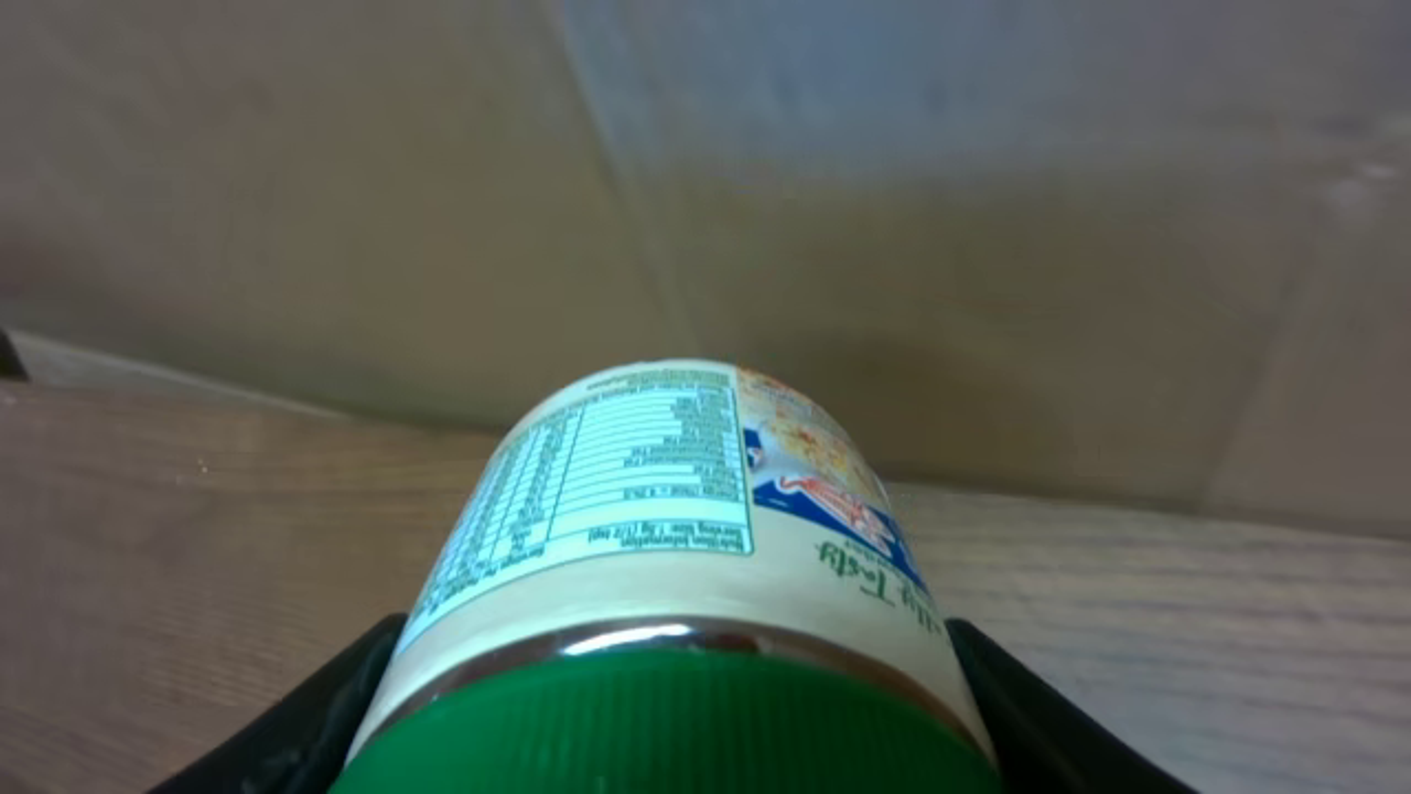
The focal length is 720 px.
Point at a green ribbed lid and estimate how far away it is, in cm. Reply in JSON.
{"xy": [633, 720], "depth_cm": 5.5}
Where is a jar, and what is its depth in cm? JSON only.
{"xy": [673, 636], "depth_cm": 6.1}
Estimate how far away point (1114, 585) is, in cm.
19.7
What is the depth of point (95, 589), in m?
0.304
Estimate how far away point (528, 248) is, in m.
0.209
